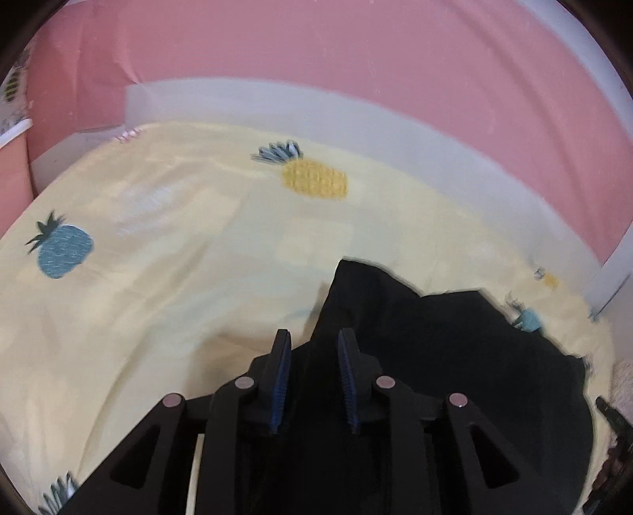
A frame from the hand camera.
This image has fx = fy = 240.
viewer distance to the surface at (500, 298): 34.1 centimetres
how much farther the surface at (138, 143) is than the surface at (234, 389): 29.7 centimetres
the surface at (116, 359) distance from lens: 14.4 centimetres
